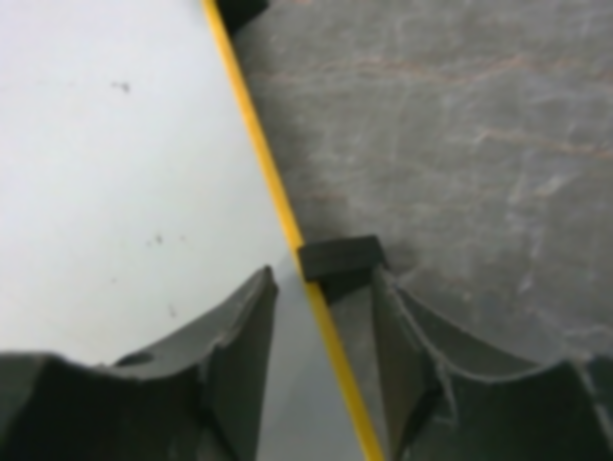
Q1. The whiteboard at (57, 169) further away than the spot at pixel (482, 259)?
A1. yes

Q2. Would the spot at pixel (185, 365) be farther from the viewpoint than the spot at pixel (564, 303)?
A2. no

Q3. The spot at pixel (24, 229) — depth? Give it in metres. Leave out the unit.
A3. 0.214

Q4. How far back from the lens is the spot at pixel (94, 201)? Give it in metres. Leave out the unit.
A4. 0.211

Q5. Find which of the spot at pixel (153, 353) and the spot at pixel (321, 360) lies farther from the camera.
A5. spot at pixel (321, 360)

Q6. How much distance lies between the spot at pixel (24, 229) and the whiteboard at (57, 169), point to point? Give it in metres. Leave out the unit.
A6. 0.033

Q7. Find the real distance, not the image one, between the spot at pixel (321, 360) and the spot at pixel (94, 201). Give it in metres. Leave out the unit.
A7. 0.133

